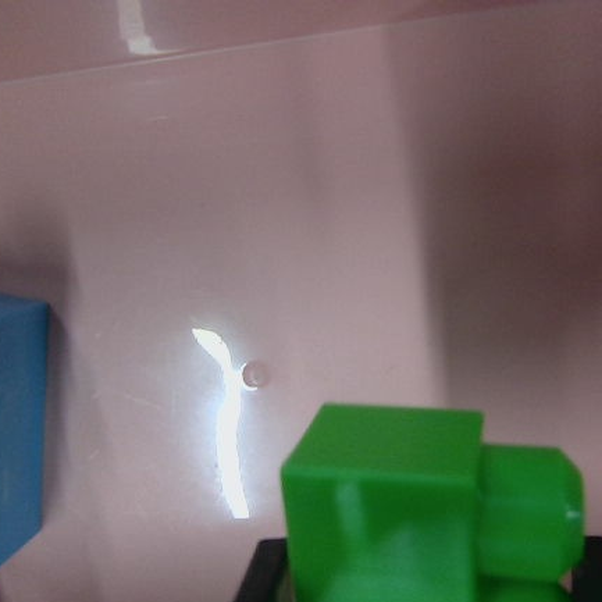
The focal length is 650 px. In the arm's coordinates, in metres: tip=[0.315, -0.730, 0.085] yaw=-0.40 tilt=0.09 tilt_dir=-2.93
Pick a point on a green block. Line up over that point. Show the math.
Green block: pixel (415, 517)
Going straight down, the gripper lands at: (429, 566)
Gap right in the picture ≈ -0.002 m
Gap up in the picture ≈ 0.025 m
Picture right, in the arm's axes = (cos(yaw), sin(yaw)) = (cos(-0.40), sin(-0.40)) = (0.921, -0.389)
Picture up, in the arm's axes = (-sin(yaw), cos(yaw)) = (0.389, 0.921)
Move = gap right × picture right + gap up × picture up = -0.002 × (0.921, -0.389) + 0.025 × (0.389, 0.921) = (0.008, 0.024) m
Goal = tip + move = (0.315, -0.730) + (0.008, 0.024) = (0.323, -0.706) m
Length of the move = √(0.008² + 0.024²) = 0.025 m
Lined up to begin with (within 0.02 m)? 0.025 ≥ 0.02, so no
